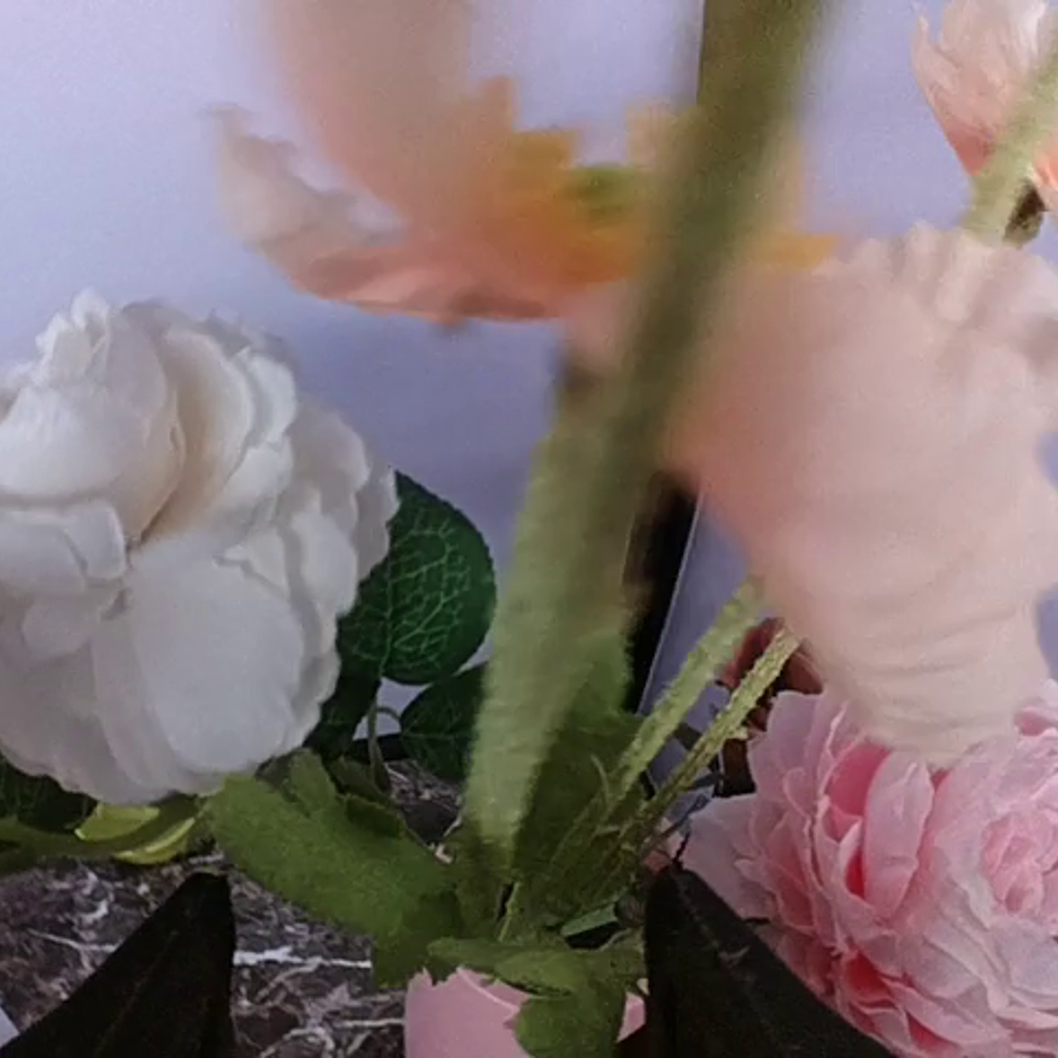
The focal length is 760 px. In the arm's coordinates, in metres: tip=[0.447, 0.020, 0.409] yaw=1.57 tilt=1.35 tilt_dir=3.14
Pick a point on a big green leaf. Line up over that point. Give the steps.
Big green leaf: pixel (437, 721)
Going straight down, the gripper lands at: (440, 927)
Error right in the picture ≈ -0.001 m
Error up in the picture ≈ 0.046 m
Picture right, in the arm's axes = (cos(yaw), sin(yaw)) = (cos(1.57), sin(1.57)) = (0.001, 1.000)
Picture up, in the arm's axes = (-sin(yaw), cos(yaw)) = (-1.000, 0.001)
Move = error right × picture right + error up × picture up = -0.001 × (0.001, 1.000) + 0.046 × (-1.000, 0.001) = (-0.046, -0.001) m
New position = tip + move = (0.447, 0.020) + (-0.046, -0.001) = (0.401, 0.019) m
Distance to move = √((-0.046)² + (-0.001)²) = 0.046 m
Already lined up (within 0.02 m)? 0.046 ≥ 0.02, so no
